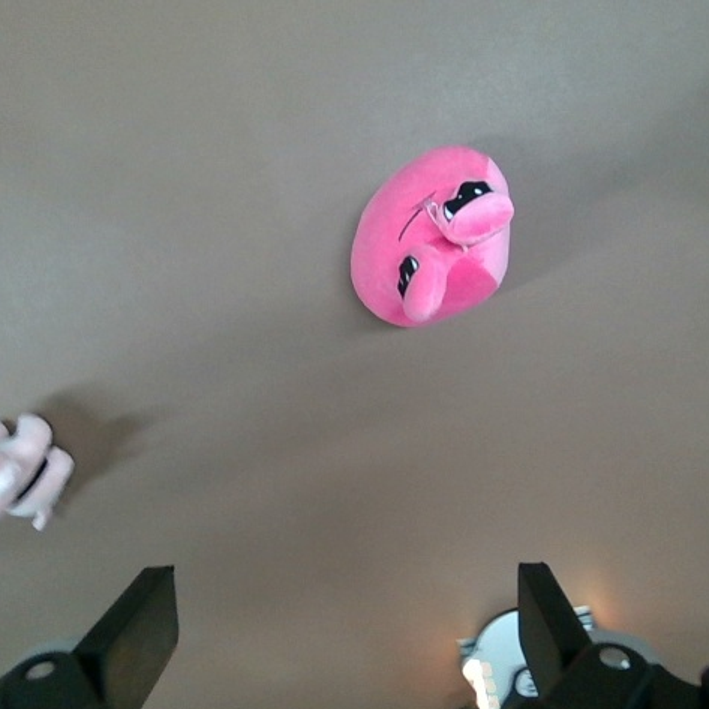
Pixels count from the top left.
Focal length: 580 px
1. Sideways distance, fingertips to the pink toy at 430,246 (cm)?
I'd say 5.1 centimeters to the right.
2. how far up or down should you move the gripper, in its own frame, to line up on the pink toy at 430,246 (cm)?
Move 11.7 centimeters up.
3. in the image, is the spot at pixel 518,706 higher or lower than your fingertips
In the image, the spot at pixel 518,706 appears lower than the fingertips.
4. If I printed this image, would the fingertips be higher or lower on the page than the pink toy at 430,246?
The fingertips are lower in the image.
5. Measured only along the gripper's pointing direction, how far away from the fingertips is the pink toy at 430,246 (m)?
The pink toy at 430,246: 0.325 meters.
